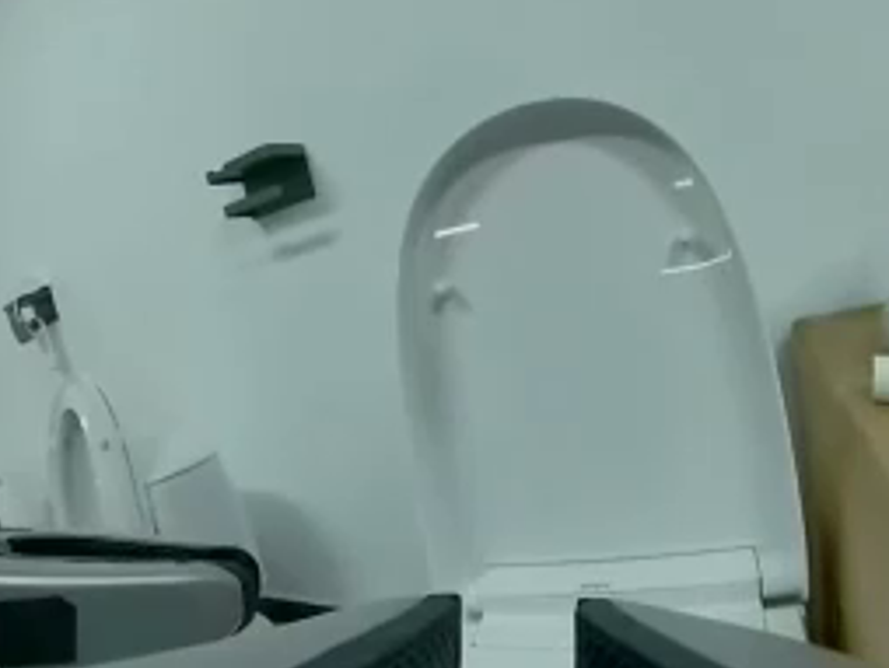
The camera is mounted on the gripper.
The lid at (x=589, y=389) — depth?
53.5 cm
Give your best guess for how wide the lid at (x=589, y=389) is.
36.8 cm
